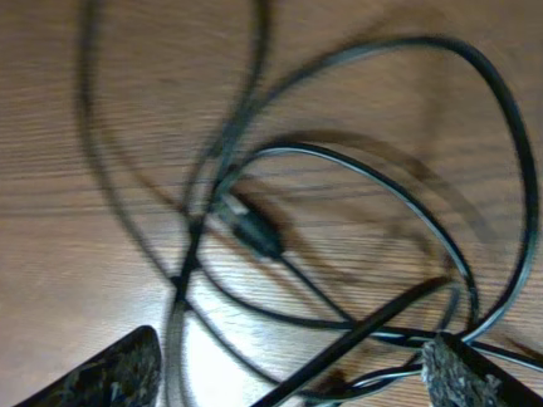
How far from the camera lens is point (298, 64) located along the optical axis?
13.9 centimetres

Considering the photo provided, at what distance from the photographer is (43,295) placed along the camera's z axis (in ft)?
0.771

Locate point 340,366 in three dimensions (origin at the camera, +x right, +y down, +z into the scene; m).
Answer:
(0.029, 0.069, 0.169)

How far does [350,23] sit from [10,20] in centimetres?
14.9

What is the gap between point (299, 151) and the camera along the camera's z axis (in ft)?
0.479

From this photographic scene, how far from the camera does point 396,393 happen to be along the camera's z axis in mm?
162

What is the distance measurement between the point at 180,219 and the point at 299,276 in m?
0.057

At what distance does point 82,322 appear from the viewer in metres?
0.229

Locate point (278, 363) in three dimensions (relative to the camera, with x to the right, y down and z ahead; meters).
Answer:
(0.003, 0.072, 0.182)

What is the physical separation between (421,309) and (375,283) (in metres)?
0.019

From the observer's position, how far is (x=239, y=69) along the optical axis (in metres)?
0.148

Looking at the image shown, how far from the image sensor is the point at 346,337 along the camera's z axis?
16.3 cm

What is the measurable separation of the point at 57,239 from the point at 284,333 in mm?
127

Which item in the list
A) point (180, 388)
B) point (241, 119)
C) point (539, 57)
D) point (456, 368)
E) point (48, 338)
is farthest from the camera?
point (48, 338)

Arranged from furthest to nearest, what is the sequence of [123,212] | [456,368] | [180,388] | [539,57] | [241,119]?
[180,388] → [123,212] → [241,119] → [539,57] → [456,368]

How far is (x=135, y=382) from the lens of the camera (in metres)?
0.081

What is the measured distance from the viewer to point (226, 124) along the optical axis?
0.157 meters

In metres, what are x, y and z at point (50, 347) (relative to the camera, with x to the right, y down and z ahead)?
(-0.129, 0.085, 0.248)

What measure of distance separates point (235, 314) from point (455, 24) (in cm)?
14.2

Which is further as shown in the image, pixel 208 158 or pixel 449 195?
pixel 208 158

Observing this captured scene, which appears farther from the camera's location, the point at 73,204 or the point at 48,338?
the point at 48,338

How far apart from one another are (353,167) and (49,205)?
15.5 centimetres

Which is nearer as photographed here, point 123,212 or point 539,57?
point 539,57
